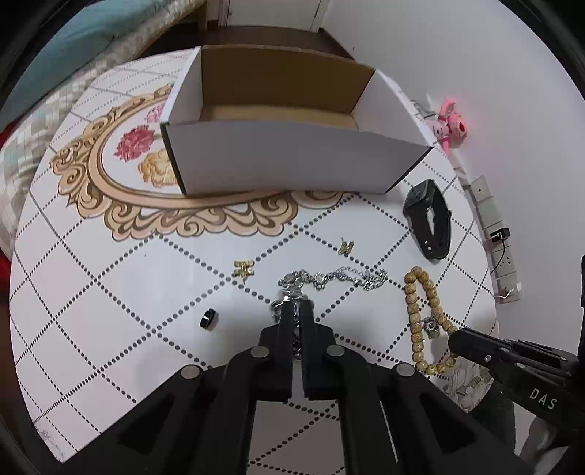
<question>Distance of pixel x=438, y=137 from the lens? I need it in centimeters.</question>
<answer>60.3cm.</answer>
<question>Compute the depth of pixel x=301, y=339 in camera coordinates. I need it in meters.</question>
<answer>0.089m.</answer>
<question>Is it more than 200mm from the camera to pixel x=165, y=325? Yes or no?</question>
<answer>No.</answer>
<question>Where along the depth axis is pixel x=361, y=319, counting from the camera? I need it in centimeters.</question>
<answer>15.0cm.</answer>
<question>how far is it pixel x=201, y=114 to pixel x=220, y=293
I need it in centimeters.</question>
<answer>17.0cm.</answer>
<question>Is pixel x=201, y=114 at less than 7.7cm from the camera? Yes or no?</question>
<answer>No.</answer>
